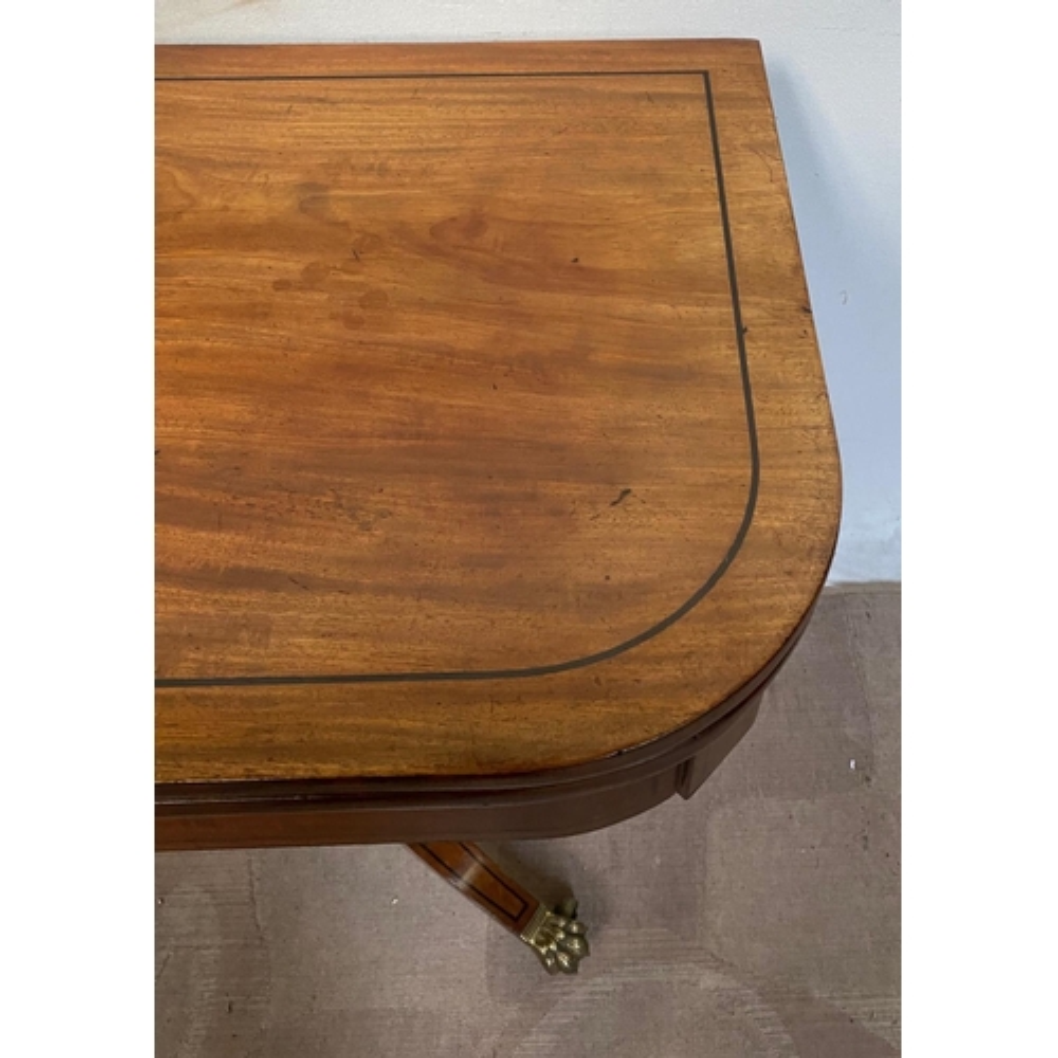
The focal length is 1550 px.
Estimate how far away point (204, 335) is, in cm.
100.5
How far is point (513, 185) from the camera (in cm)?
107.5
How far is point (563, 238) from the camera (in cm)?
104.8
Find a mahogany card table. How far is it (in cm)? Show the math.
Location: (472, 441)
Opposite edges: (434, 866), (511, 47)
Size in the image = √((511 − 434)² + (866 − 47)²) = 823 px
Real size ≈ 50.8 cm
Distance = focal length × real size / size in the image = 1550 × 50.8 / 823 = 95.7 cm
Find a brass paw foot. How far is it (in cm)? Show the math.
Location: (557, 938)
Opposite edges: (542, 904), (570, 972)
Size in the image = √((570 − 542)² + (972 − 904)²) = 74 px
Real size ≈ 7.0 cm
Distance = focal length × real size / size in the image = 1550 × 7.0 / 74 = 146.6 cm
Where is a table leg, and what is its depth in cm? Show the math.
Location: (511, 904)
Opposite edges: (409, 845), (582, 957)
Size in the image = √((582 − 409)² + (957 − 845)²) = 206 px
Real size ≈ 19.7 cm
Distance = focal length × real size / size in the image = 1550 × 19.7 / 206 = 148.2 cm
